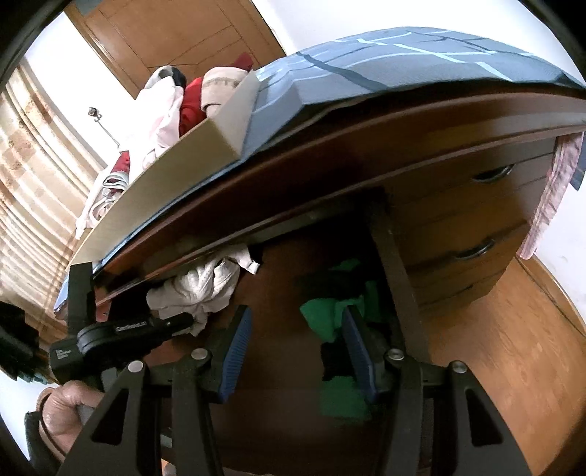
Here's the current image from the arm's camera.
The point at [403, 360] has a depth from the camera of 6.4 centimetres.
The distance from the camera to the point at [208, 81] is 18.2 centimetres.
Comparing the point at [216, 90] with the point at [484, 307], the object at greater depth is the point at [484, 307].
Looking through the camera, the point at [454, 325] is about 58.5 centimetres away.
As far as I can tell, the point at [211, 309] is 26.0 centimetres from the camera.
In this image, the depth of the point at [206, 83] is roughly 18.4 centimetres.
The real-world distance between the point at [484, 307] and the point at [216, 90] is approximately 91.1 centimetres.
The direct distance between the point at [206, 83] and the point at [403, 360] works out to 28.7 centimetres.
